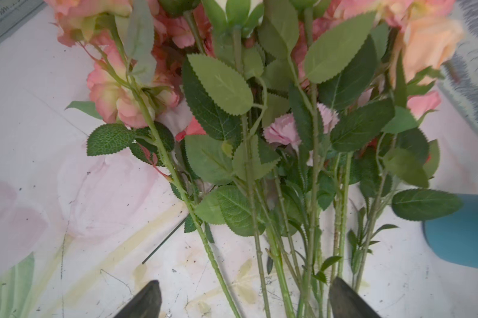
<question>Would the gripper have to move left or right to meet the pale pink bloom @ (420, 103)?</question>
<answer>right</answer>
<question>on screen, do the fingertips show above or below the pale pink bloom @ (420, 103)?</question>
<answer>below</answer>
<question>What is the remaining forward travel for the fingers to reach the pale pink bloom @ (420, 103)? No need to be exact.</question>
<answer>approx. 217 millimetres</answer>
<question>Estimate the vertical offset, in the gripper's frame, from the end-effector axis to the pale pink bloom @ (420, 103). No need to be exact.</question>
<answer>up: 47 millimetres</answer>
